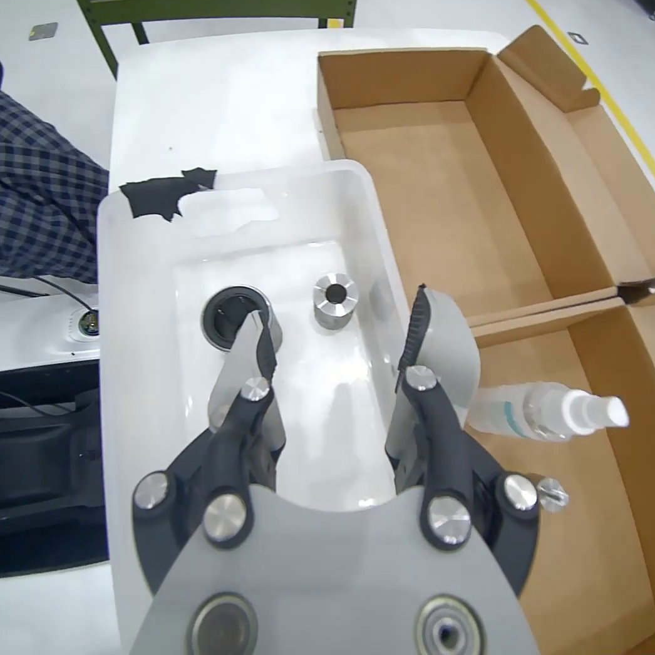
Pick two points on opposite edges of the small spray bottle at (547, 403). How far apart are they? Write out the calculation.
Actual size ≈ 3.8 cm
Endpoints: (547, 382), (547, 441)
Apparent size = 441 − 382 = 59 px
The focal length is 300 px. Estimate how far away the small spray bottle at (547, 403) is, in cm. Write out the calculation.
Depth = focal length × actual size ÷ apparent size = 300 × 3.8 ÷ 59 = 19.3 cm
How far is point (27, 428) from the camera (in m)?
0.49
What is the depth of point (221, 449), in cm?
7.1
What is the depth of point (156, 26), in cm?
121.8
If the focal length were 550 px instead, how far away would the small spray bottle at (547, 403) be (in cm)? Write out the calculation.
Depth = focal length × actual size ÷ apparent size = 550 × 3.8 ÷ 59 = 35.4 cm
